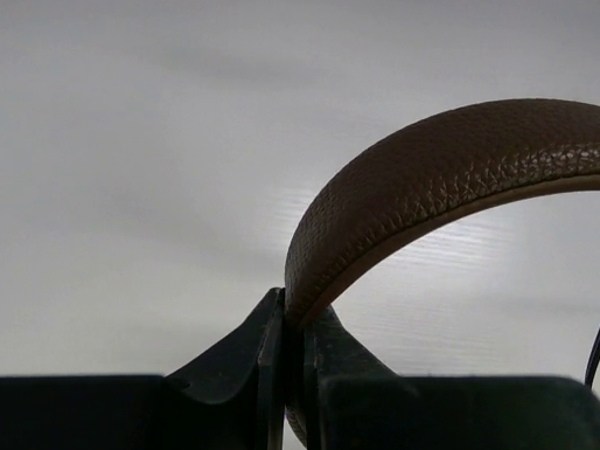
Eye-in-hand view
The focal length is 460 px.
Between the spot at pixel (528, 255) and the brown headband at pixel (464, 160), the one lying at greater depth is the spot at pixel (528, 255).
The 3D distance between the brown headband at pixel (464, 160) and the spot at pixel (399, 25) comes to 35.9 cm.
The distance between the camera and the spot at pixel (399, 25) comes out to 40.4 cm.
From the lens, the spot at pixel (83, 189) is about 34.7 cm away.
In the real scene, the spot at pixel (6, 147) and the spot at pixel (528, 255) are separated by 42.0 cm, point to point.
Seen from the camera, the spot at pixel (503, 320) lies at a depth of 36.3 cm.
